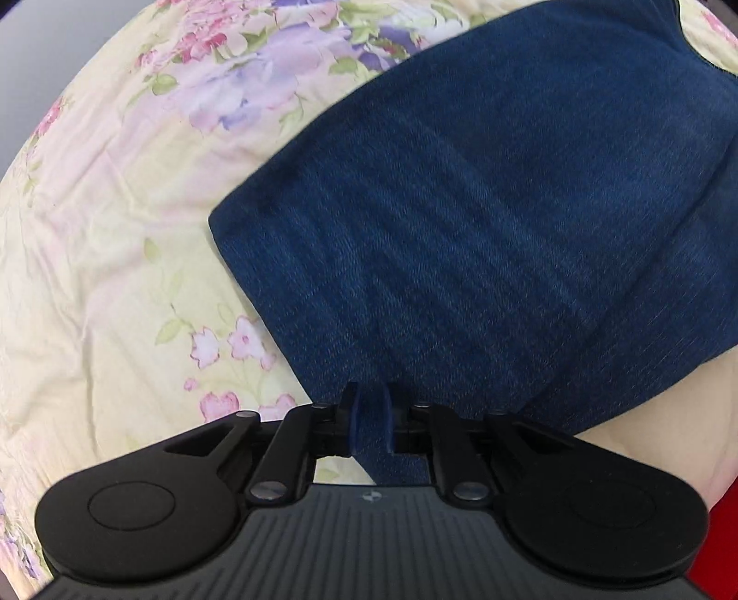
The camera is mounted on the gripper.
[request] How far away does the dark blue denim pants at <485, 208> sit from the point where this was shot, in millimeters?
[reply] Depth: 171 mm.
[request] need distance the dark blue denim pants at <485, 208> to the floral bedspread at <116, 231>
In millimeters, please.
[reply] About 269 mm, straight-line.
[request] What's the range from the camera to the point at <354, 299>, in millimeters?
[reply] About 178 mm from the camera.
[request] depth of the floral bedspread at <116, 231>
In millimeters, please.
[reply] 216 mm or so.
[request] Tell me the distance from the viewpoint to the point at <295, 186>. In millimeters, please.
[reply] Roughly 190 mm.
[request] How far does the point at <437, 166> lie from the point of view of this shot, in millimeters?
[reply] I'd estimate 179 mm.
